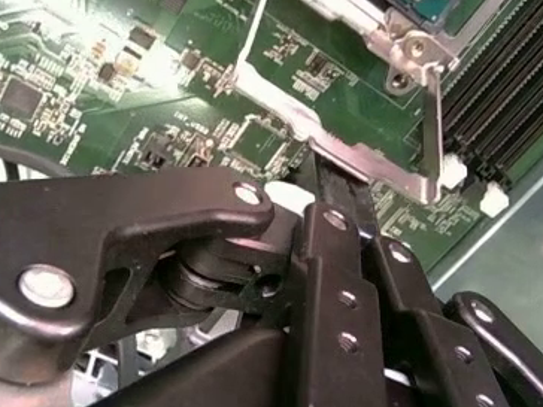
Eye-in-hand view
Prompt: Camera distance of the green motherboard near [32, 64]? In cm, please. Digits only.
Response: 19.0

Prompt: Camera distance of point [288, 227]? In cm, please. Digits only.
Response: 12.2

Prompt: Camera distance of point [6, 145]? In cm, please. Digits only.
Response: 19.6

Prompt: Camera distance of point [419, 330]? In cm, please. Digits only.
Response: 9.8

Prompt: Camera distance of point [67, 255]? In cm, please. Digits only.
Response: 7.6

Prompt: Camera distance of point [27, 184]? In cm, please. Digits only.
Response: 8.5

